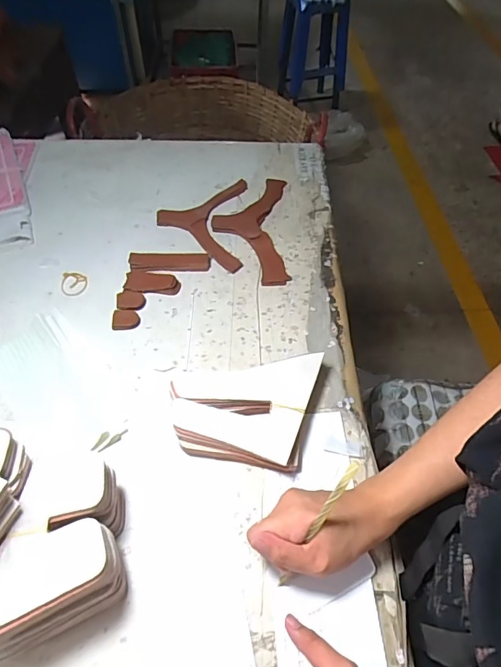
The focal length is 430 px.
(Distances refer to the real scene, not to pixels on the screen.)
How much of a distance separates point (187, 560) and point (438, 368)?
140.5cm

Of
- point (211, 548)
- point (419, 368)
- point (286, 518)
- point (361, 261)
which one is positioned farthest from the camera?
point (361, 261)

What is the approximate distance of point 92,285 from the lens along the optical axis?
66.6 cm

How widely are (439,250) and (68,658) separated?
204.2 cm

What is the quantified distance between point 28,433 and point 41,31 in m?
1.30

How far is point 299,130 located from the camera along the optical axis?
5.234 ft

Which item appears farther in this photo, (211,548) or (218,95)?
(218,95)

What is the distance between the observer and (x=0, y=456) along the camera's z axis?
0.41 meters

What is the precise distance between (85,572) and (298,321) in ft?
1.31

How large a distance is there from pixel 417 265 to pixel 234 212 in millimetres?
1403

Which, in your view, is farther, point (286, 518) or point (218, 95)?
point (218, 95)

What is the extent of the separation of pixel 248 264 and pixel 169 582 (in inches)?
17.81

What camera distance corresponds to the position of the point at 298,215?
0.78 meters

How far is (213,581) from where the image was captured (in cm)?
42.8

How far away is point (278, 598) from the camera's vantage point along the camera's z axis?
0.42 metres

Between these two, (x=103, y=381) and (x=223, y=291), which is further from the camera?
(x=223, y=291)

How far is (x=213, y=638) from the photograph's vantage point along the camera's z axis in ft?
1.31

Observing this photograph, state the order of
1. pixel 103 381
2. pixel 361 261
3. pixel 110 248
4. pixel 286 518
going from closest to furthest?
pixel 286 518
pixel 103 381
pixel 110 248
pixel 361 261

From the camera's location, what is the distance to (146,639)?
39.8cm

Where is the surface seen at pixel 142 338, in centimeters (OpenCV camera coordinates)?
(-15.2, 0.7, 60.3)

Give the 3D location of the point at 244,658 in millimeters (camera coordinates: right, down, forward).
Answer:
(-6, 294, 390)

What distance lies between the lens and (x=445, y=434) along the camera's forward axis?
1.307 ft

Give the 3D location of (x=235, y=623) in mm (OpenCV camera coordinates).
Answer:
(-14, 275, 407)
